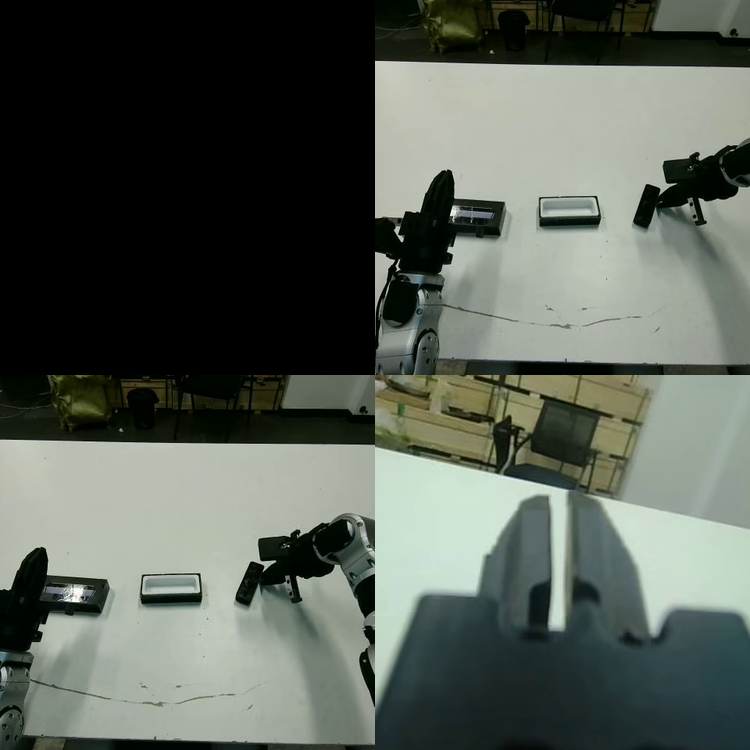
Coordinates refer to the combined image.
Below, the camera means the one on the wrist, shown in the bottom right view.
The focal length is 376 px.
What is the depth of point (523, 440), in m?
2.496
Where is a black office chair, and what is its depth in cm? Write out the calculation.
Pixel: (556, 436)
Opposite edges: (492, 434), (591, 449)
Apparent size = sqrt((591 - 492)^2 + (449 - 434)^2) = 100 px
Real size: about 66.5 cm
Depth = focal length * real size / apparent size = 376 * 66.5 / 100 = 250.0 cm
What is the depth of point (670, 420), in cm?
267.9
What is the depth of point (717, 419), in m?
2.680
